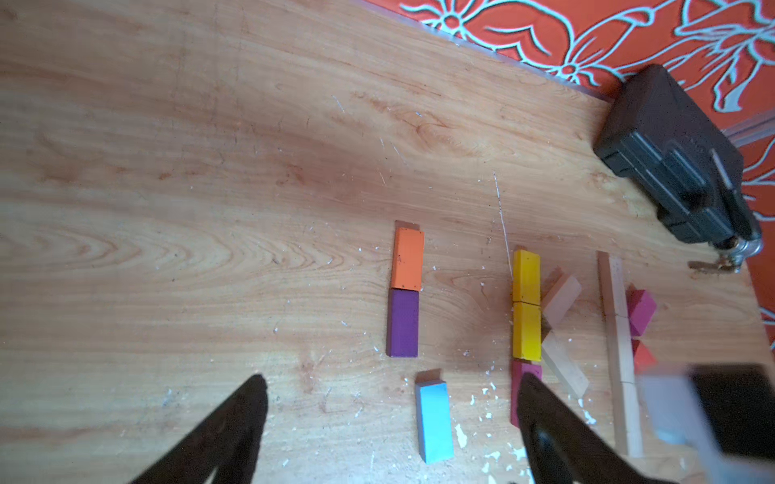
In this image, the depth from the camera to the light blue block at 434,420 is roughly 25.4 centimeters.
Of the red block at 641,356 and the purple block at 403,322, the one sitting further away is the red block.
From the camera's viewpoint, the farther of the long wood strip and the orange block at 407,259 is the long wood strip.
